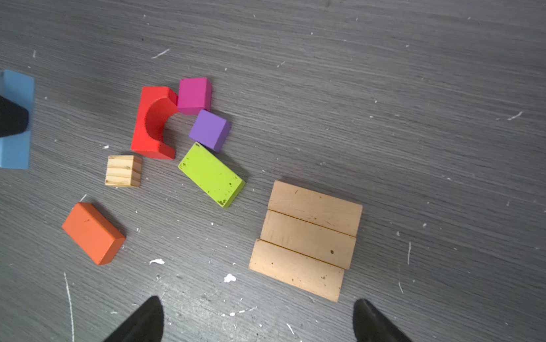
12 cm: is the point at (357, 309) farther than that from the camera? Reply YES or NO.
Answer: NO.
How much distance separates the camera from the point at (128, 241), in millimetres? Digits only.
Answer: 215
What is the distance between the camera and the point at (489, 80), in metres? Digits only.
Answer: 0.206
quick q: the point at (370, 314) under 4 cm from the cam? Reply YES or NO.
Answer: NO.
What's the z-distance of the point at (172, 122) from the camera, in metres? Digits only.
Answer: 0.234
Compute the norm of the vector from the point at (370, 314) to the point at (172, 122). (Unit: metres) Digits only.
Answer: 0.231
